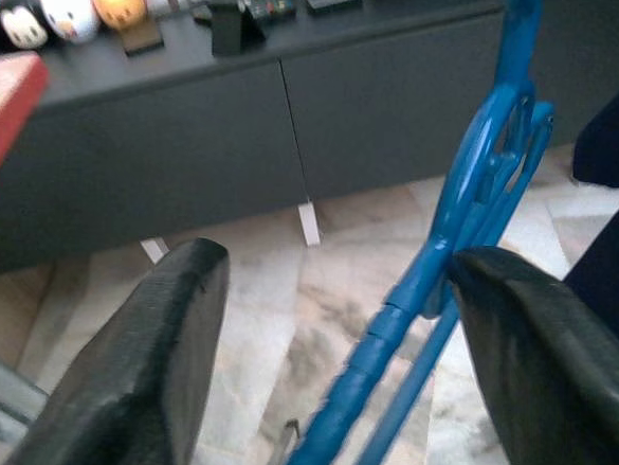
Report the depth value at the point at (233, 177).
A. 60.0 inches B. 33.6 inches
B
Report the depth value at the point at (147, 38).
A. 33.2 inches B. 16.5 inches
A
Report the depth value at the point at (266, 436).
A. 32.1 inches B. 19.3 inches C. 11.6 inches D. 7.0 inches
A
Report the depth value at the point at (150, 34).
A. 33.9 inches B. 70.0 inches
A
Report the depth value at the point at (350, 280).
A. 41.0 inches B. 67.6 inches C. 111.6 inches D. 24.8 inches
A
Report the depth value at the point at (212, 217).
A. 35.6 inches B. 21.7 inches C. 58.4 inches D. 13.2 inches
A
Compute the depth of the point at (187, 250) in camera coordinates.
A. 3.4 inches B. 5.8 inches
A
